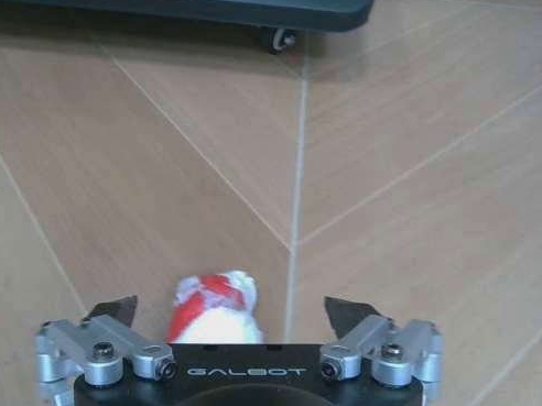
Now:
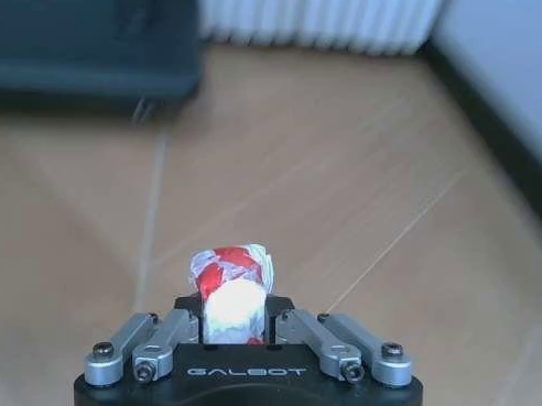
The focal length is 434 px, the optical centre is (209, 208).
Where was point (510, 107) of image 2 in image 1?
out of view
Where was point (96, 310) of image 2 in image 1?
hidden
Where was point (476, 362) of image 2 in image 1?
out of view
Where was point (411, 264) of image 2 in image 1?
out of view
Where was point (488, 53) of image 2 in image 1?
out of view
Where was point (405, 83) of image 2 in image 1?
out of view
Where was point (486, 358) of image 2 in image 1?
out of view
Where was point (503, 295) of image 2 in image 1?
out of view
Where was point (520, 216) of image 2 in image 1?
out of view
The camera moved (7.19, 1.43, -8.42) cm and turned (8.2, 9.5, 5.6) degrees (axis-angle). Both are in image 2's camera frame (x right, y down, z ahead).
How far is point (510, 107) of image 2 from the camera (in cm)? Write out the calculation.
Match in image 1: out of view, so can't triangulate
Estimated depth ≈ 58.6 cm
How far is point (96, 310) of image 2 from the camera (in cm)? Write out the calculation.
Match in image 1: hidden, so can't triangulate
Estimated depth ≈ 37.5 cm
